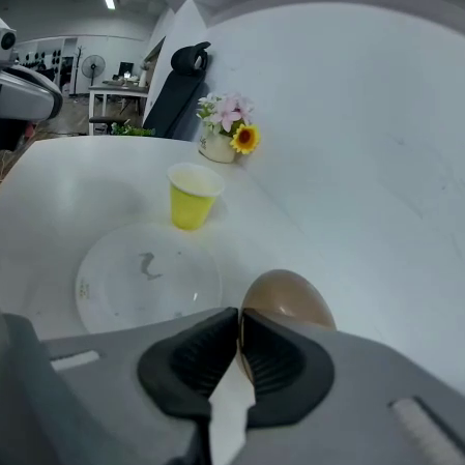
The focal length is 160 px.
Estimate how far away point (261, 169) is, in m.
0.43
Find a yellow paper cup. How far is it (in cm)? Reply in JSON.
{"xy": [197, 186], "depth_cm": 20.4}
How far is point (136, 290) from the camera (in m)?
0.14
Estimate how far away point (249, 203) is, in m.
0.34
